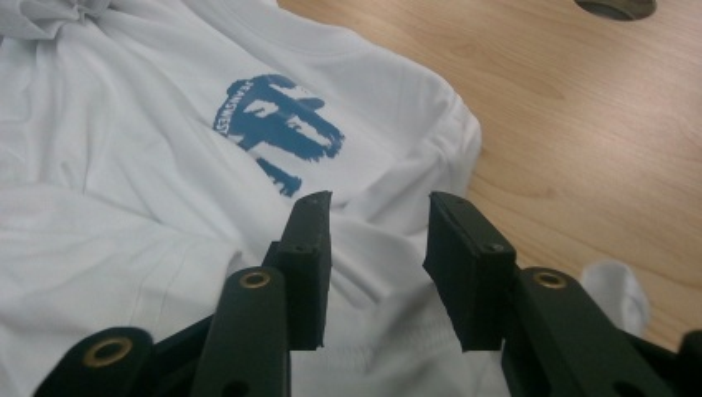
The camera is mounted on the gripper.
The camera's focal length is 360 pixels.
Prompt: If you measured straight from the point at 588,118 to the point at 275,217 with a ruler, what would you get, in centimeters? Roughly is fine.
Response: 16 cm.

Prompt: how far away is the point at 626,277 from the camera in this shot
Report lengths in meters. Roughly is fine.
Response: 0.13 m.

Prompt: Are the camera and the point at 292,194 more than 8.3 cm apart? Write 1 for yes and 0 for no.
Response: 1

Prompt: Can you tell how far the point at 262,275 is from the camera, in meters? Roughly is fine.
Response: 0.07 m.

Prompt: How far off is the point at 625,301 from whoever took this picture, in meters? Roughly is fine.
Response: 0.11 m.

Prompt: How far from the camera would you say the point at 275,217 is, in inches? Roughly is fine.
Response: 5 in.

